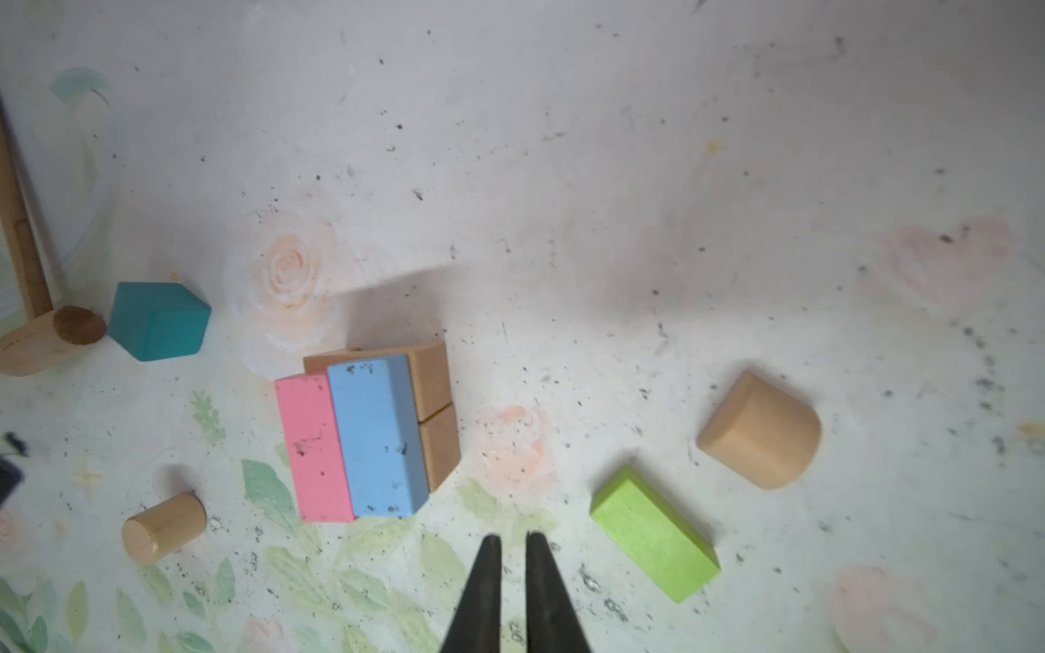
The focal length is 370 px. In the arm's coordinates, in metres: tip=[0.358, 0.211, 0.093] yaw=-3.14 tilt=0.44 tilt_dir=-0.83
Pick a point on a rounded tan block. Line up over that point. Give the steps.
Rounded tan block: pixel (761, 430)
Where the gripper would land: (560, 434)
Error right in the image ≈ 0.076 m
Error up in the image ≈ 0.016 m
Image right, in the arm's axes = (cos(yaw), sin(yaw)) = (cos(-3.14), sin(-3.14)) = (-1.000, -0.002)
Image up, in the arm's axes = (-sin(yaw), cos(yaw)) = (0.002, -1.000)
Move = error right × image right + error up × image up = 0.076 × (-1.000, -0.002) + 0.016 × (0.002, -1.000) = (-0.076, -0.016) m
Goal = tip + move = (0.358, 0.211) + (-0.076, -0.016) = (0.282, 0.195) m
Distance to move = √((-0.076)² + (-0.016)²) = 0.078 m
Lined up before the move (within 0.02 m)? 0.078 ≥ 0.02, so no
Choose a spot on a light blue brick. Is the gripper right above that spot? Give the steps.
Light blue brick: pixel (373, 436)
Where the gripper would land: (560, 434)
Error right in the image ≈ -0.067 m
Error up in the image ≈ 0.009 m
Image right, in the arm's axes = (cos(yaw), sin(yaw)) = (cos(-3.14), sin(-3.14)) = (-1.000, -0.002)
Image up, in the arm's axes = (-sin(yaw), cos(yaw)) = (0.002, -1.000)
Move = error right × image right + error up × image up = -0.067 × (-1.000, -0.002) + 0.009 × (0.002, -1.000) = (0.067, -0.009) m
Goal = tip + move = (0.358, 0.211) + (0.067, -0.009) = (0.425, 0.202) m
Distance to move = √(0.067² + (-0.009)²) = 0.068 m
Lined up (within 0.02 m)? 0.068 ≥ 0.02, so no
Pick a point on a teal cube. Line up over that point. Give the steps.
Teal cube: pixel (158, 322)
Where the gripper would land: (560, 434)
Error right in the image ≈ -0.212 m
Error up in the image ≈ 0.046 m
Image right, in the arm's axes = (cos(yaw), sin(yaw)) = (cos(-3.14), sin(-3.14)) = (-1.000, -0.002)
Image up, in the arm's axes = (-sin(yaw), cos(yaw)) = (0.002, -1.000)
Move = error right × image right + error up × image up = -0.212 × (-1.000, -0.002) + 0.046 × (0.002, -1.000) = (0.212, -0.046) m
Goal = tip + move = (0.358, 0.211) + (0.212, -0.046) = (0.570, 0.165) m
Distance to move = √(0.212² + (-0.046)²) = 0.217 m
Lined up before the move (within 0.02 m)? 0.217 ≥ 0.02, so no
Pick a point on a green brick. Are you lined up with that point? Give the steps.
Green brick: pixel (653, 534)
Where the gripper would land: (560, 434)
Error right in the image ≈ 0.042 m
Error up in the image ≈ -0.032 m
Image right, in the arm's axes = (cos(yaw), sin(yaw)) = (cos(-3.14), sin(-3.14)) = (-1.000, -0.002)
Image up, in the arm's axes = (-sin(yaw), cos(yaw)) = (0.002, -1.000)
Move = error right × image right + error up × image up = 0.042 × (-1.000, -0.002) + (-0.032) × (0.002, -1.000) = (-0.042, 0.032) m
Goal = tip + move = (0.358, 0.211) + (-0.042, 0.032) = (0.316, 0.243) m
Distance to move = √((-0.042)² + 0.032²) = 0.053 m
Lined up (within 0.02 m)? 0.053 ≥ 0.02, so no
